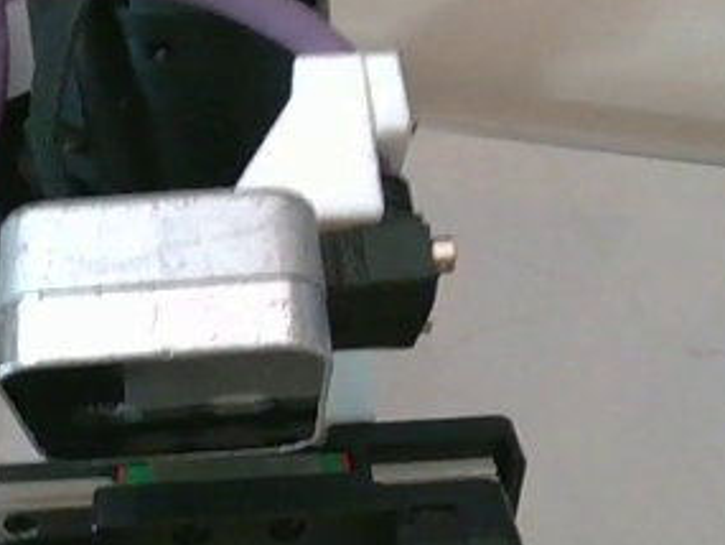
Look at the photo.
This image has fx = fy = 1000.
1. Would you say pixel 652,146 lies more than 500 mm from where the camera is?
yes
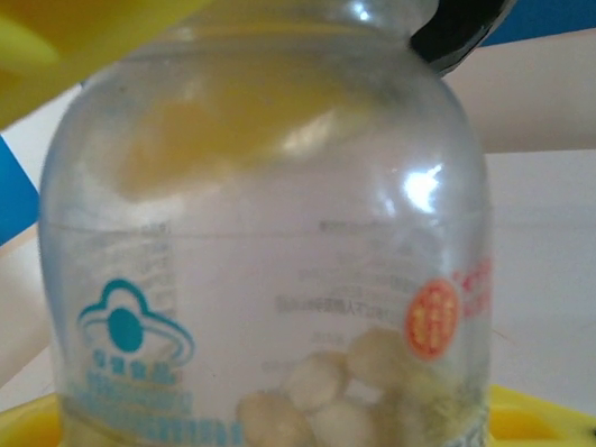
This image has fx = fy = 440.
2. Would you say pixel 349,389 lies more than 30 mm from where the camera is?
yes
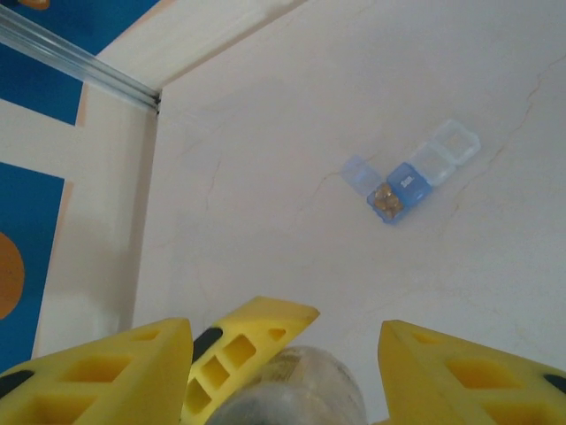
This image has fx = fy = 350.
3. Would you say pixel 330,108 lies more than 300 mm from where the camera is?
yes
